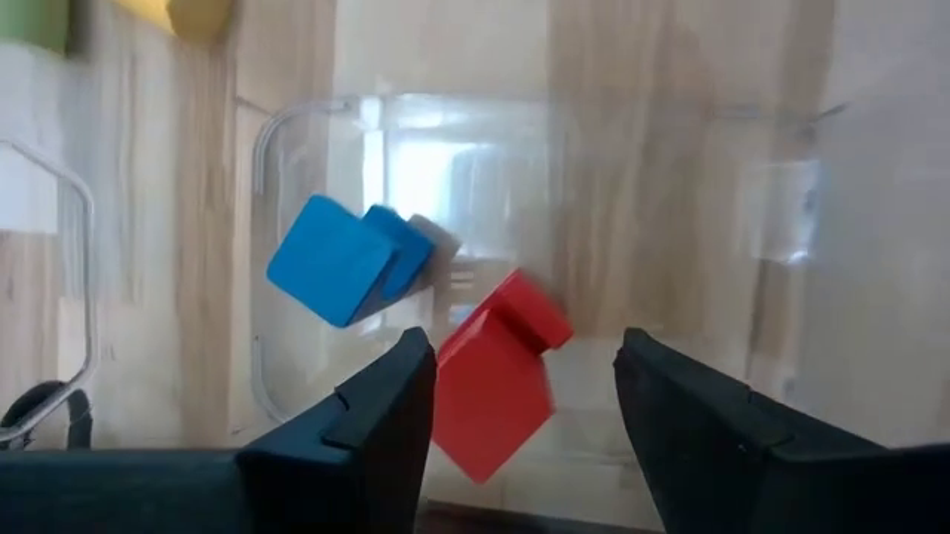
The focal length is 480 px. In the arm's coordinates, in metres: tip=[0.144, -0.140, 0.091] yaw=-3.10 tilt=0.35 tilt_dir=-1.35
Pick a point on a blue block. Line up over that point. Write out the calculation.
Blue block: pixel (349, 266)
Where the gripper would land: (520, 325)
Error right in the image ≈ -0.049 m
Error up in the image ≈ 0.021 m
Image right, in the arm's axes = (cos(yaw), sin(yaw)) = (cos(-3.10), sin(-3.10)) = (-0.999, -0.042)
Image up, in the arm's axes = (-sin(yaw), cos(yaw)) = (0.042, -0.999)
Move = error right × image right + error up × image up = -0.049 × (-0.999, -0.042) + 0.021 × (0.042, -0.999) = (0.050, -0.019) m
Target = tip + move = (0.144, -0.140) + (0.050, -0.019) = (0.194, -0.159) m
Distance to move = √(0.050² + (-0.019)²) = 0.053 m
Lined up to begin with (within 0.02 m)? 0.053 ≥ 0.02, so no
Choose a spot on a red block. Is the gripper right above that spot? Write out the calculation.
Red block: pixel (498, 377)
Where the gripper would land: (520, 325)
Error right in the image ≈ -0.008 m
Error up in the image ≈ -0.015 m
Image right, in the arm's axes = (cos(yaw), sin(yaw)) = (cos(-3.10), sin(-3.10)) = (-0.999, -0.042)
Image up, in the arm's axes = (-sin(yaw), cos(yaw)) = (0.042, -0.999)
Move = error right × image right + error up × image up = -0.008 × (-0.999, -0.042) + (-0.015) × (0.042, -0.999) = (0.007, 0.015) m
Target = tip + move = (0.144, -0.140) + (0.007, 0.015) = (0.151, -0.125) m
Distance to move = √(0.007² + 0.015²) = 0.017 m
Lined up (within 0.02 m)? 0.017 < 0.02, so yes
